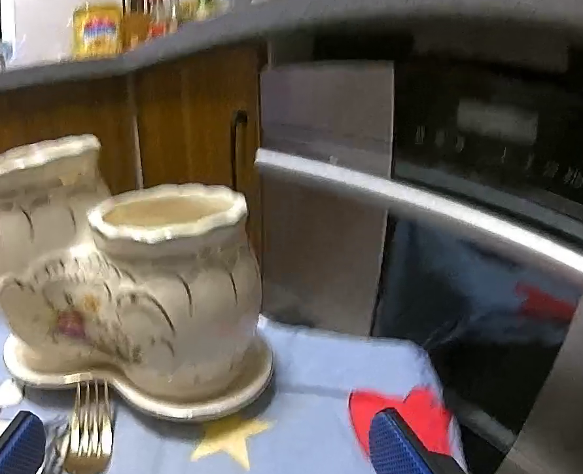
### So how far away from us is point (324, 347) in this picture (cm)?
28.1 centimeters

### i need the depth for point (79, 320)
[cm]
18.5 centimeters

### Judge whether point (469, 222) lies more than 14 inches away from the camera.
No

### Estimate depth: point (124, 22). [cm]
106.3 centimeters

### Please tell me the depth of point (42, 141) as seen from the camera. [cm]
71.1 centimeters

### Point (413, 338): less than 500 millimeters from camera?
Yes

